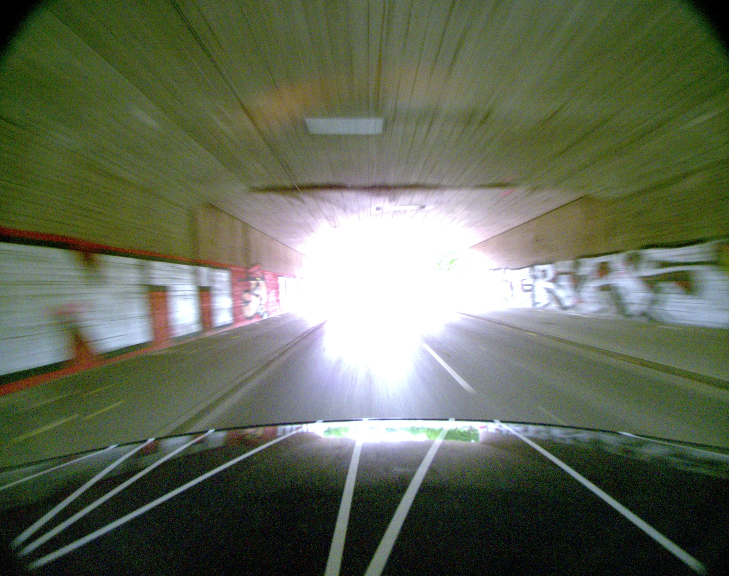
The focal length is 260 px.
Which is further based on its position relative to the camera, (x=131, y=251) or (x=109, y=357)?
(x=131, y=251)

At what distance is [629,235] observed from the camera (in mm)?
8263

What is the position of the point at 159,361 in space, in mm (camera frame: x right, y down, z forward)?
(-4960, 1690, 6137)

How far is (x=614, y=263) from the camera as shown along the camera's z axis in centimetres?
880

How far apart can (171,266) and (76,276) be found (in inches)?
95.3

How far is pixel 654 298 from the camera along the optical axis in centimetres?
757

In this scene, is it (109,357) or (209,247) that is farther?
(209,247)

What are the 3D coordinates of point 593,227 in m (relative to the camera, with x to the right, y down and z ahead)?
(8.48, -2.35, 9.55)

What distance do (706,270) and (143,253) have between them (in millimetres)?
14043

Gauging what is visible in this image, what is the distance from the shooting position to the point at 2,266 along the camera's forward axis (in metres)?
3.91

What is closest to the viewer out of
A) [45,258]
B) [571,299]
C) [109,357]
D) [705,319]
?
[45,258]

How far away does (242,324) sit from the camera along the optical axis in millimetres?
11104

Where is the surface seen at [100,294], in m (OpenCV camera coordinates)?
(-5.51, 0.07, 5.31)

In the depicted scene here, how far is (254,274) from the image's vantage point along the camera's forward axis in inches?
495

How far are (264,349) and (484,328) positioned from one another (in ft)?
25.6

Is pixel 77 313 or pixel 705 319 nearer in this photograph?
pixel 77 313

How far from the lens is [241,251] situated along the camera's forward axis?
11301 millimetres

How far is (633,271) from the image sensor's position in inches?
320

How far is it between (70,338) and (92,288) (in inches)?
39.5

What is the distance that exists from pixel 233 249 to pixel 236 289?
1.65 metres

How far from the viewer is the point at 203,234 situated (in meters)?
8.76

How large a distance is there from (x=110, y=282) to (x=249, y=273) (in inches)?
252

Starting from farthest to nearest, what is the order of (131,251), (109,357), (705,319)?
(705,319) → (131,251) → (109,357)
